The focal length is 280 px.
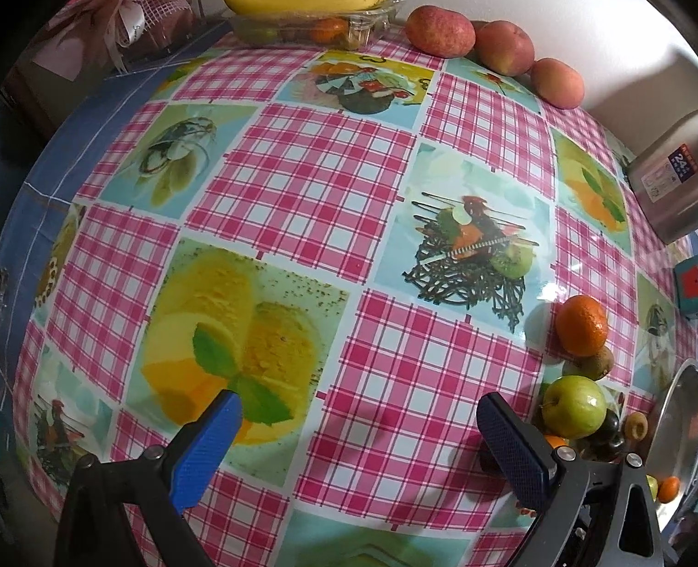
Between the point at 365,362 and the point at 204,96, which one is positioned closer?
the point at 365,362

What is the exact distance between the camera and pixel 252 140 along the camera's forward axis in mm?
182

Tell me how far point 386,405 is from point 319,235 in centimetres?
10.1

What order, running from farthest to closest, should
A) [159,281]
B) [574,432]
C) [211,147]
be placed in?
[211,147]
[159,281]
[574,432]

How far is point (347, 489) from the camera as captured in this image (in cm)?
12.1

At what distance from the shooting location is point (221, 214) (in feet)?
0.537

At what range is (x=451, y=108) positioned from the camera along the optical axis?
0.199 meters

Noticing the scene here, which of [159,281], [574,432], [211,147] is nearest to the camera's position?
[574,432]

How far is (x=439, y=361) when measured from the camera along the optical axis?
0.470 feet

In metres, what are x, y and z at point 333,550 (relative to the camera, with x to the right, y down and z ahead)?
(-0.010, 0.151, 0.106)

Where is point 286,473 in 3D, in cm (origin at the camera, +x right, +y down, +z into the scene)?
(-3.4, 9.9, 12.2)

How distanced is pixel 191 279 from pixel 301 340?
3.04 inches

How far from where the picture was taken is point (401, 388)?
139mm

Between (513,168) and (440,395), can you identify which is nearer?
(440,395)

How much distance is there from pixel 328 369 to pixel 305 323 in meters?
0.027

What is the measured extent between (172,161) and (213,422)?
0.199 m

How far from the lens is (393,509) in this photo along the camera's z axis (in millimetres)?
117

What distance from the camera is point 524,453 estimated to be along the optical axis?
0.062m

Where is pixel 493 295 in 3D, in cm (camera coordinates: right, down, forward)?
(8.8, 0.6, 15.6)

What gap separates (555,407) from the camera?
0.114 metres

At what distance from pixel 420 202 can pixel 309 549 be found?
0.223m

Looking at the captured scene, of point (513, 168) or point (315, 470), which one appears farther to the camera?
point (513, 168)

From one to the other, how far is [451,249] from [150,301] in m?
0.190
